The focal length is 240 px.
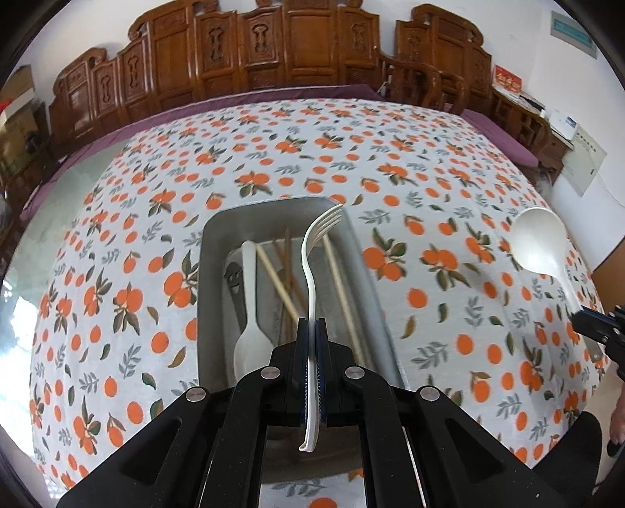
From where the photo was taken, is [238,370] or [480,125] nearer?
[238,370]

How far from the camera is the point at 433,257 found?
0.24 metres

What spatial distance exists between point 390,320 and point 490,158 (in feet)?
1.64

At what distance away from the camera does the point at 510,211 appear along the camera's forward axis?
0.990ft

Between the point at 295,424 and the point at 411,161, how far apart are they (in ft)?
1.32

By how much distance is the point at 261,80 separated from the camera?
0.90 metres

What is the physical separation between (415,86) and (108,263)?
40.14 inches

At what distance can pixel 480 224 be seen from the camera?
276 millimetres

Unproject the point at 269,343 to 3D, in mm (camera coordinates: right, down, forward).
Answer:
(-33, 59, 175)

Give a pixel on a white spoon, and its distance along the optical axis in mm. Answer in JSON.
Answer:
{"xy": [250, 308], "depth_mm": 194}

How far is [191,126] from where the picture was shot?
0.45m

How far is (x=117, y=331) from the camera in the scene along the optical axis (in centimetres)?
18.4

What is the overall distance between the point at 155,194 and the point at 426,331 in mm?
401

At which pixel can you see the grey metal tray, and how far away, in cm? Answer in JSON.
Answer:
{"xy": [218, 234], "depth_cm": 20.9}

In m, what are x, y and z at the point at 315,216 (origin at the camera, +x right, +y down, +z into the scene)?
(0.003, -0.047, 0.226)

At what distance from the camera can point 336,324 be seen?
0.657 feet

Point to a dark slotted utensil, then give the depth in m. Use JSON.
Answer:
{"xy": [233, 281], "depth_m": 0.219}

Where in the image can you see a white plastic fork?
(311,292)

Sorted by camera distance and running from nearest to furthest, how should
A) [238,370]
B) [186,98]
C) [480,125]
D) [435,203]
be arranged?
1. [238,370]
2. [435,203]
3. [480,125]
4. [186,98]

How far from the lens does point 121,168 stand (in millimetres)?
364

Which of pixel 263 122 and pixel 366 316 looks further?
pixel 263 122
